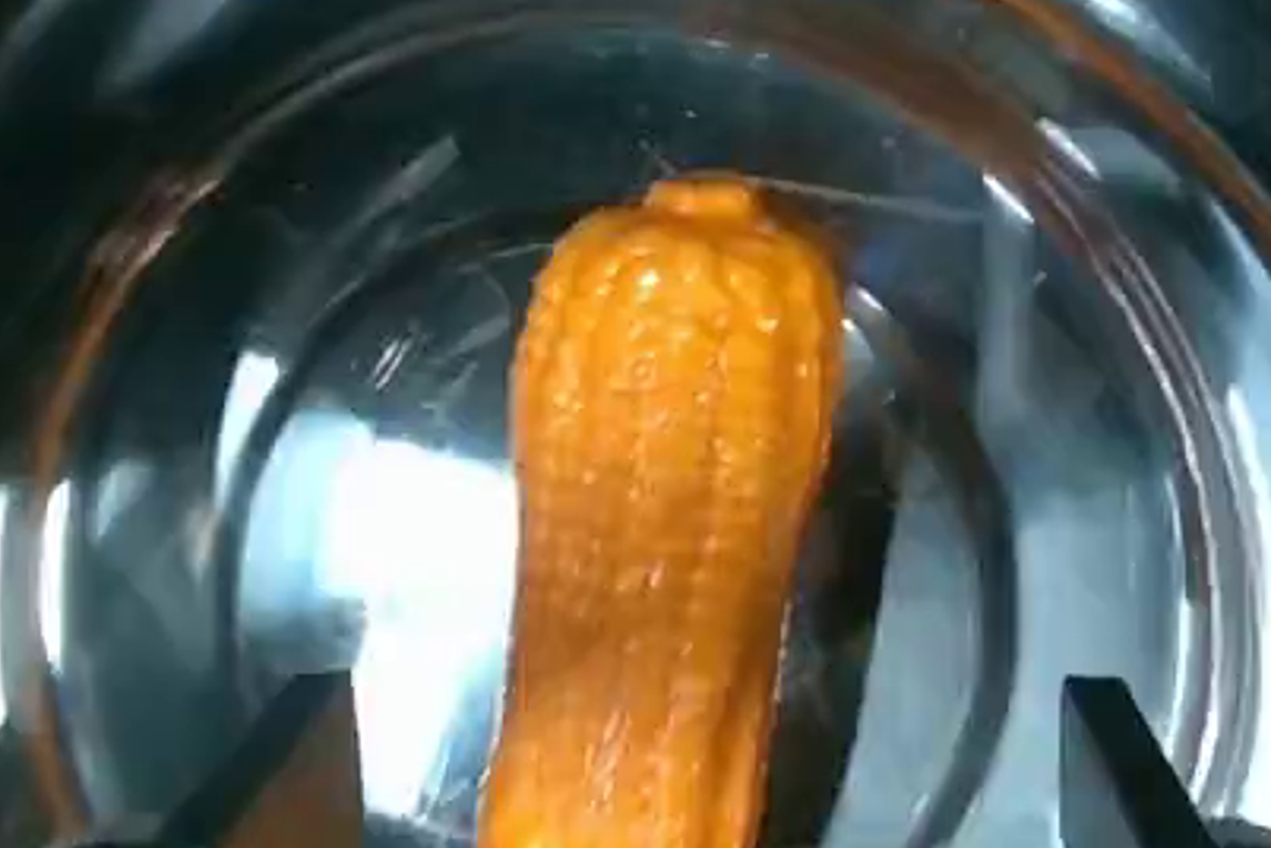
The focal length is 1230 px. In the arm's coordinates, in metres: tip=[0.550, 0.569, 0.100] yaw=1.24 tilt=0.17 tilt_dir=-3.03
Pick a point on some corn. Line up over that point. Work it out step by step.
Corn: pixel (652, 545)
Spot straight below the gripper: (735, 648)
Error right in the image ≈ -0.011 m
Error up in the image ≈ 0.015 m
Image right, in the arm's axes = (cos(yaw), sin(yaw)) = (cos(1.24), sin(1.24)) = (0.325, 0.946)
Image up, in the arm's axes = (-sin(yaw), cos(yaw)) = (-0.946, 0.325)
Move = error right · image right + error up · image up = -0.011 · (0.325, 0.946) + 0.015 · (-0.946, 0.325) = (-0.018, -0.006) m
Goal = tip + move = (0.550, 0.569) + (-0.018, -0.006) = (0.532, 0.563) m
Distance to move = √((-0.018)² + (-0.006)²) = 0.019 m
Lined up before moving (within 0.02 m)? 0.019 < 0.02, so yes
